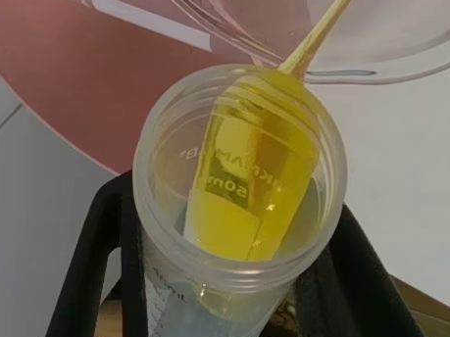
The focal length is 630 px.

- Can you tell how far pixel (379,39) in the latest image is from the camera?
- 263 mm
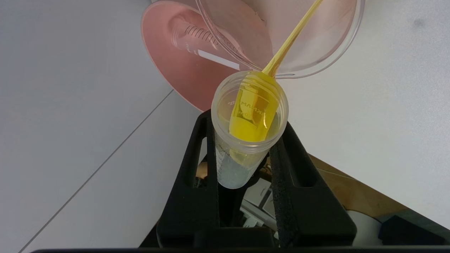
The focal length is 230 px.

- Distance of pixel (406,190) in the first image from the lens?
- 319 mm
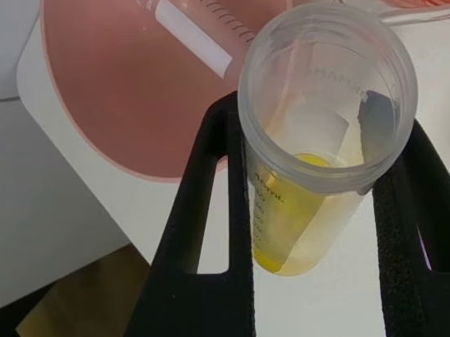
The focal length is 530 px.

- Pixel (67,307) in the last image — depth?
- 1847 mm
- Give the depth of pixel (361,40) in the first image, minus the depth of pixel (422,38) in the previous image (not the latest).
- 98 mm
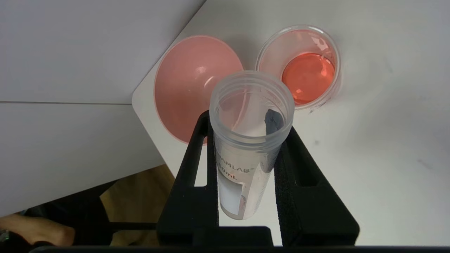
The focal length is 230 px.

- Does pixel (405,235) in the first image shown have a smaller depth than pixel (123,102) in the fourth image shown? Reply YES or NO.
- YES
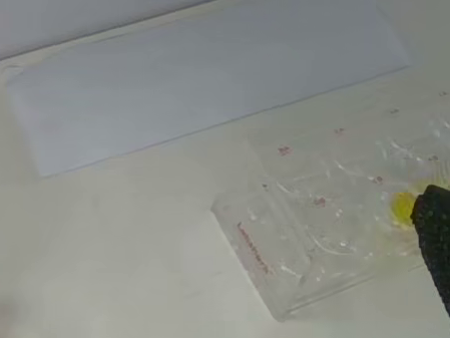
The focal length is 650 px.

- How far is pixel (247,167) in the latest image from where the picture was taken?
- 450 mm
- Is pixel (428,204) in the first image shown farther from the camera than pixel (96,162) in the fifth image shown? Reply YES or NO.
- NO
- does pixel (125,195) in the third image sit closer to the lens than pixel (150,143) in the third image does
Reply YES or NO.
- NO
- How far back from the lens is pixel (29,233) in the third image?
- 658 mm
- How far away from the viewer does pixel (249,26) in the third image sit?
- 284 mm
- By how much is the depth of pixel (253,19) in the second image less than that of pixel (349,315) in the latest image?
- 200 mm
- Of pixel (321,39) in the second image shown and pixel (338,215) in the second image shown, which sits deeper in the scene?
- Pixel (321,39) in the second image shown
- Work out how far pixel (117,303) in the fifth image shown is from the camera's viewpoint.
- 378 mm
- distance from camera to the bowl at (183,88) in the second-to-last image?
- 374 mm
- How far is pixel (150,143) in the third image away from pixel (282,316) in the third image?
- 139 mm
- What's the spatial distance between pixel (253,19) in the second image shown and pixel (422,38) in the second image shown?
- 128 mm
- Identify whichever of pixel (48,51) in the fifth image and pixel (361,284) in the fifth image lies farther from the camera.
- Pixel (48,51) in the fifth image
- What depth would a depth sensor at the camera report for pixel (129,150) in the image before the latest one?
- 695 mm
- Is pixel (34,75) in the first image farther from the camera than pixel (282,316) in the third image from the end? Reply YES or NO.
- NO
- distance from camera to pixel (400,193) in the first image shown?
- 323 mm
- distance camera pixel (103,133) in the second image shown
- 355 mm
